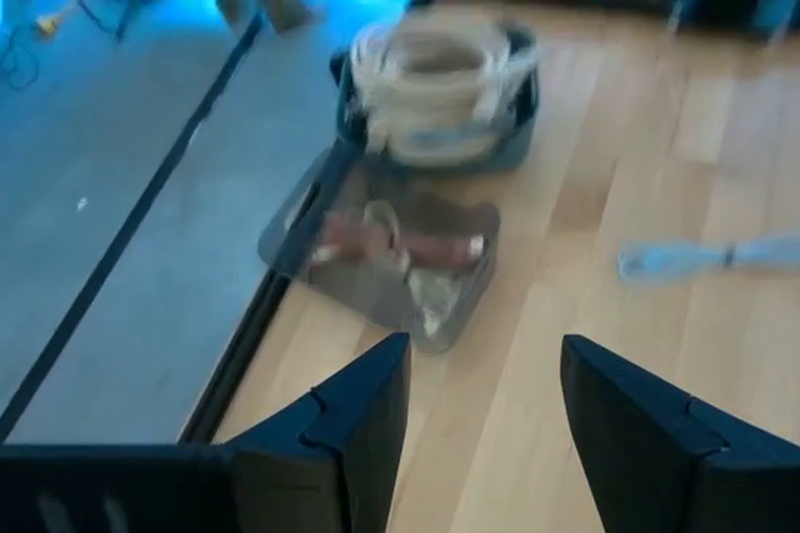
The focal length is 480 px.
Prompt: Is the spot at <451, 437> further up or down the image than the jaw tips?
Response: In the image, the spot at <451, 437> appears further down.

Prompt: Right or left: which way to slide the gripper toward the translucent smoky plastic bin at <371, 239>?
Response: Looks like left.

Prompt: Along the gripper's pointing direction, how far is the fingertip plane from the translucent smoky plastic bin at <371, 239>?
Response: That'd be 0.39 m.

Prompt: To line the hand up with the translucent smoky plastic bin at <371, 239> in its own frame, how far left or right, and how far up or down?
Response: It's 0.08 m to the left and 0.09 m down.

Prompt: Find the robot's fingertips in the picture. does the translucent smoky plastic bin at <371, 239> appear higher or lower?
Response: The translucent smoky plastic bin at <371, 239> is higher in the picture.

